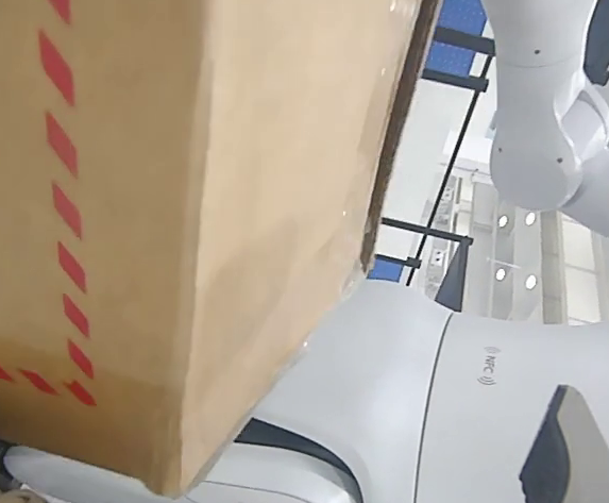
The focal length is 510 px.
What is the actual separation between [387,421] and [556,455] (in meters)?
0.29

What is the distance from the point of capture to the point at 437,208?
381.5 cm

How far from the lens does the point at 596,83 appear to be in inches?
35.60

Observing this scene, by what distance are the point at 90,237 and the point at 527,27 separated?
1.507 feet

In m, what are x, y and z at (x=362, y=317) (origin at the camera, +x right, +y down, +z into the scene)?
(0.051, 0.057, 0.447)

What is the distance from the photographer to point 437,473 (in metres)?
0.36

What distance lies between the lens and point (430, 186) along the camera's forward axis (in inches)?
144.46

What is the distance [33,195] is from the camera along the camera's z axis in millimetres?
76

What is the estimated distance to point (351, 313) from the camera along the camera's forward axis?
454 millimetres

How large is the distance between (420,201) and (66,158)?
3.77 metres

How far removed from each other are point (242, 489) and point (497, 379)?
0.24 metres

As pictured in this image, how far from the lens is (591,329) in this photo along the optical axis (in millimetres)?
411

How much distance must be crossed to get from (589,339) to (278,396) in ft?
0.83

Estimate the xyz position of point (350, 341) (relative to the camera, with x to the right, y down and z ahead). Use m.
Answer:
(0.039, 0.075, 0.427)

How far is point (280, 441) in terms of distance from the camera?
1.371 feet

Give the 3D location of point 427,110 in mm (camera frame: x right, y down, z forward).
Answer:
(776, -874, 3457)

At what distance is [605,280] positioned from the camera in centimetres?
519.9
